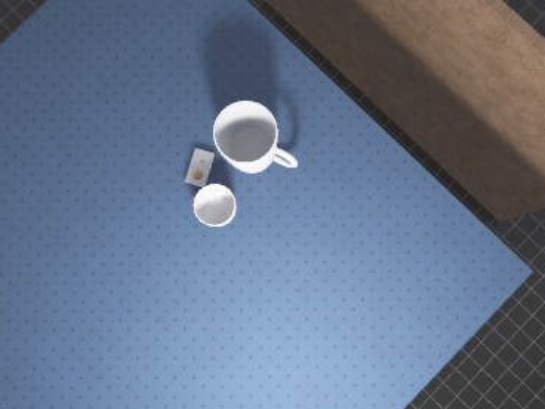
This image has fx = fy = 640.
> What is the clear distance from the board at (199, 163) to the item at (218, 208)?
0.5 inches
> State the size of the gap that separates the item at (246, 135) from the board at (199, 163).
0.8 inches
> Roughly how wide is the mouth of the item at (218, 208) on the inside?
2.5 inches
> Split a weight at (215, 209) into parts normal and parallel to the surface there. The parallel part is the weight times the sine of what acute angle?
1°
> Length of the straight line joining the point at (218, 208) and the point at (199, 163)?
3.2 inches
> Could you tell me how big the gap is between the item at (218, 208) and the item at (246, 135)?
1.4 inches
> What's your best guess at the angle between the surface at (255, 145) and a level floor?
0°
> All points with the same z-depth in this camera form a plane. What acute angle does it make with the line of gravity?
82°
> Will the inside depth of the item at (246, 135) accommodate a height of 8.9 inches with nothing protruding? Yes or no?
no
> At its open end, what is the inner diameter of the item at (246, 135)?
3.6 inches
